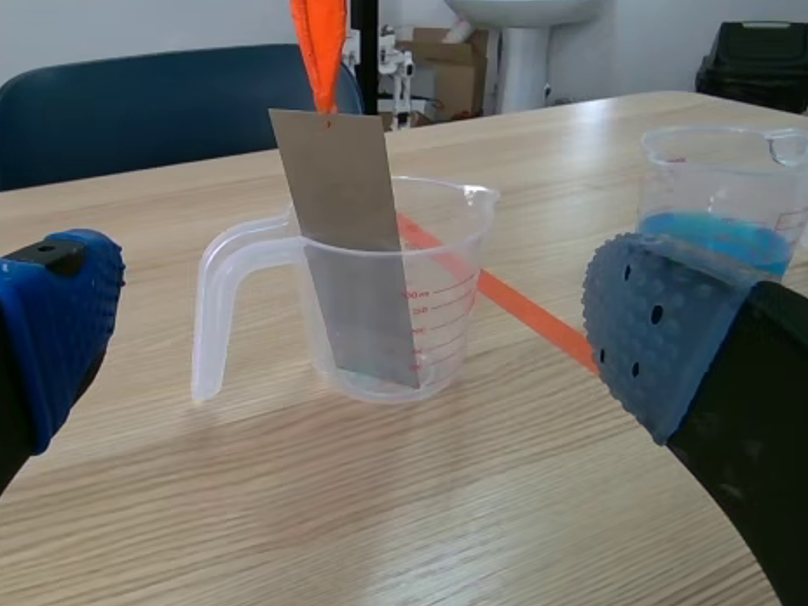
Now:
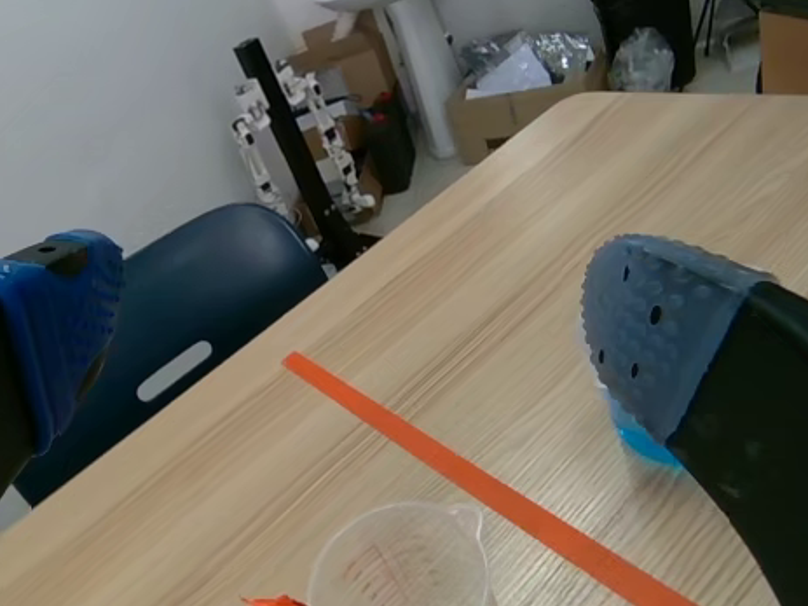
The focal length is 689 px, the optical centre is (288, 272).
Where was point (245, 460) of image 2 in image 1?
[240, 209]
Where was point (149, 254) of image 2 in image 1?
[215, 54]
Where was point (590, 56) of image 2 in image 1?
hidden
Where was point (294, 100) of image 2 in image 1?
[384, 69]
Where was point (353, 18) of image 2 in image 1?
[468, 31]
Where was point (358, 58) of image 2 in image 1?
[456, 69]
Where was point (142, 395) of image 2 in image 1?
hidden
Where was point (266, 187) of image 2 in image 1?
hidden
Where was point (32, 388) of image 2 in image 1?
on the gripper
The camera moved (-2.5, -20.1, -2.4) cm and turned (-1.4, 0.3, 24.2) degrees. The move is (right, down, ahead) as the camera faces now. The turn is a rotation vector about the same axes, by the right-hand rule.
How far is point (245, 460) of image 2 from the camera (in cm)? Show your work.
Same point in image 1: (240, 209)
Lens distortion: small
With the camera's turn undone = (240, 209) rotated by (1.4, -0.3, -24.2) degrees = (211, 219)
Parallax in y = 219 - 460 = -241 px
Pixels from centre = 219 - 272 = -53 px
Depth = (focal length * move down - pixels from centre * move ahead) / parallax = (689 * (-20.1) - (-53) * (-2.4)) / (-241) = (-13848.9 - 127.2) / (-241) = -13976.1 / (-241) = 58.0 cm
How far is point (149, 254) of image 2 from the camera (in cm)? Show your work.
Same point in image 1: (215, 54)
Lens distortion: small
With the camera's turn undone = (215, 54) rotated by (1.4, -0.3, -24.2) degrees = (124, 86)
Parallax in y = 86 - 254 = -168 px
Pixels from centre = 86 - 272 = -186 px
Depth = (focal length * move down - pixels from centre * move ahead) / parallax = (689 * (-20.1) - (-186) * (-2.4)) / (-168) = (-13848.9 - 446.4) / (-168) = -14295.3 / (-168) = 85.1 cm
